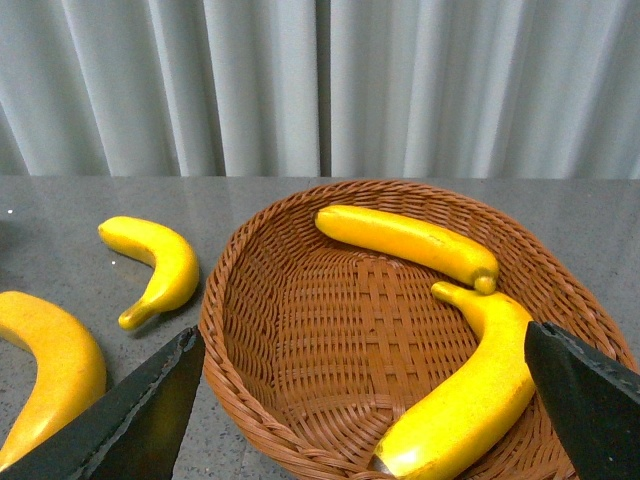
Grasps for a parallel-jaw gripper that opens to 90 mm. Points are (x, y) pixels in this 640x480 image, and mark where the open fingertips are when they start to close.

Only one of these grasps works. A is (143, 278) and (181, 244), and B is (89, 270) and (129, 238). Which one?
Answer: A

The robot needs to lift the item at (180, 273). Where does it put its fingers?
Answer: [[138, 273], [202, 255]]

